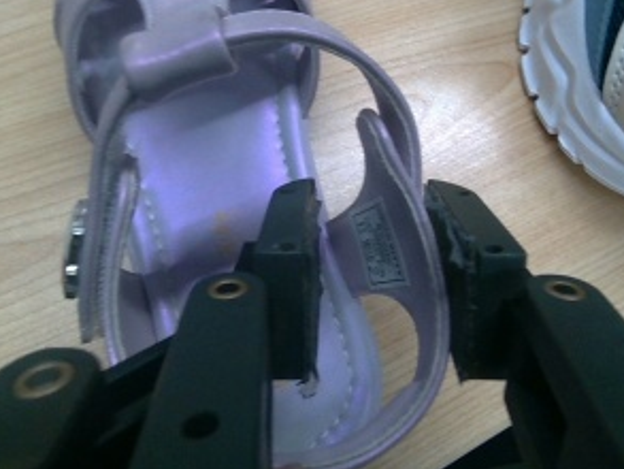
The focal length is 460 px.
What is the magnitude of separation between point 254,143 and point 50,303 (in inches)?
2.78

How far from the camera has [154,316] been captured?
0.355ft

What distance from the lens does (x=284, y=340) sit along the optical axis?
80 millimetres

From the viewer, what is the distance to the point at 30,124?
141 mm

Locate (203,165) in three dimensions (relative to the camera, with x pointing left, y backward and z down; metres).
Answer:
(0.030, -0.129, -0.019)

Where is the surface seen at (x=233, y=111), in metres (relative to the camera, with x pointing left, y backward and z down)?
(0.022, -0.130, -0.035)

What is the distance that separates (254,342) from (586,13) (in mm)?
141

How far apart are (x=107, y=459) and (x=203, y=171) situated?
8.1 cm

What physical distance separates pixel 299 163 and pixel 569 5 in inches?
3.99

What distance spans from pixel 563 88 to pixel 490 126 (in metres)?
0.025

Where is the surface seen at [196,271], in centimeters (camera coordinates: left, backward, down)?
(2.7, -11.2, 0.9)

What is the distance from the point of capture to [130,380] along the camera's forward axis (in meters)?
0.069

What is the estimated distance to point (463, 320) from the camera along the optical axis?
0.081 meters

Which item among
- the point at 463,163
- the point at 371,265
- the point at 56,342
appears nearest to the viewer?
the point at 371,265

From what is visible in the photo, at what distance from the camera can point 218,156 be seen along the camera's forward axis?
0.129m

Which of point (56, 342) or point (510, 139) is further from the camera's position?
point (510, 139)

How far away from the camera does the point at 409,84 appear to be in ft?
0.505

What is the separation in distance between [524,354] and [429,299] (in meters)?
0.022

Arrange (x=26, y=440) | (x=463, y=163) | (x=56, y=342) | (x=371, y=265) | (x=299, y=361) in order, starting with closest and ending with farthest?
1. (x=26, y=440)
2. (x=299, y=361)
3. (x=371, y=265)
4. (x=56, y=342)
5. (x=463, y=163)

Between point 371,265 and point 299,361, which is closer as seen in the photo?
point 299,361

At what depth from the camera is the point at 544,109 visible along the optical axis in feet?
0.487

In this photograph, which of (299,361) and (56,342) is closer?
(299,361)

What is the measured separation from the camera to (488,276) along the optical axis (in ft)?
0.247
